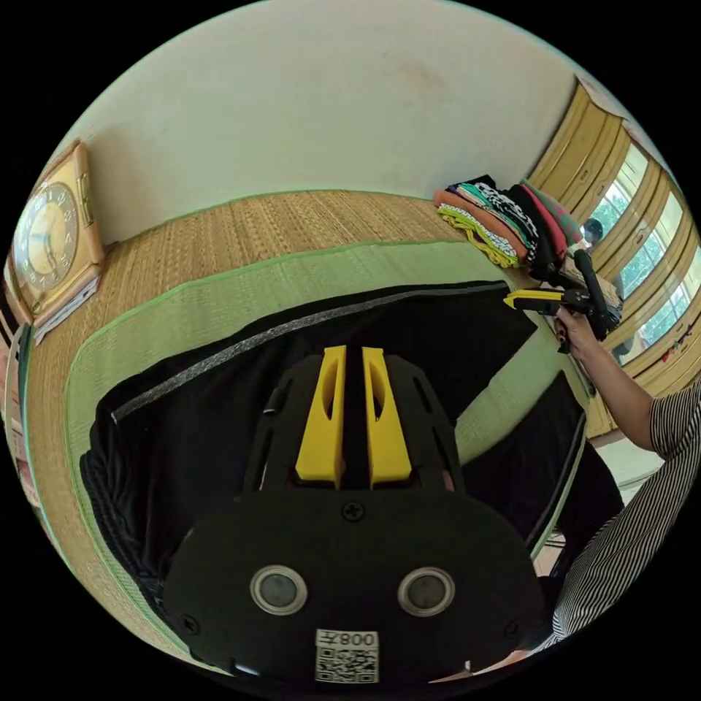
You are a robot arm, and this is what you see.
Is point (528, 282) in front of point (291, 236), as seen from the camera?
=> No
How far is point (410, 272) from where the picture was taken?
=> 17.8 in
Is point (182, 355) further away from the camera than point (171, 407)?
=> Yes
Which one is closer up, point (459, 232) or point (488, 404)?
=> Point (488, 404)
